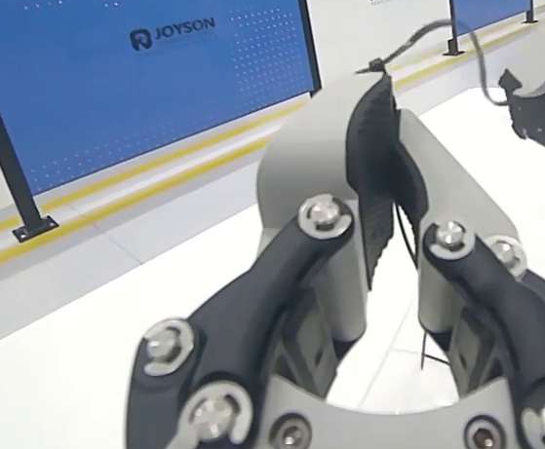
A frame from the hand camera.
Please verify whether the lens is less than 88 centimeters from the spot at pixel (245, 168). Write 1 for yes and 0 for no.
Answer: 0
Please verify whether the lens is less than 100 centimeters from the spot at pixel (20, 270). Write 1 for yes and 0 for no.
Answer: 0
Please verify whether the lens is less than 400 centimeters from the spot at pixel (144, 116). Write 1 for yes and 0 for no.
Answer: 1
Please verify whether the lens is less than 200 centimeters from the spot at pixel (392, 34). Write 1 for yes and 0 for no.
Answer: 0
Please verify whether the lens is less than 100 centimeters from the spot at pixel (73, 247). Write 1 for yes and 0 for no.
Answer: 0
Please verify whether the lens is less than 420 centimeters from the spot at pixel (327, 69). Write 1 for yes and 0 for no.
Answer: 1
